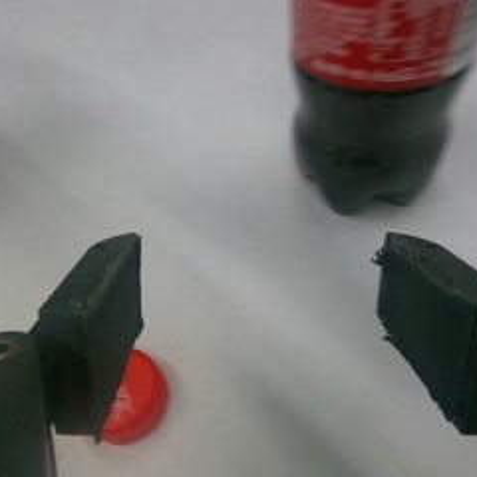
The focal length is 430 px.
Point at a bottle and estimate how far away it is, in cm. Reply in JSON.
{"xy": [372, 120], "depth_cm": 14.4}
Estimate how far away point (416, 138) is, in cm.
15.2
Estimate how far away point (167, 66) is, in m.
0.28
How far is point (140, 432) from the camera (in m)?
0.14
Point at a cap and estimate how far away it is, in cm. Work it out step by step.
Location: (140, 392)
Edge pixels: (126, 444), (155, 362)
Apparent size = √((155 − 126)² + (444 − 362)²) = 87 px
True size ≈ 2.7 cm
Depth = focal length × true size ÷ apparent size = 430 × 2.7 ÷ 87 = 13.3 cm
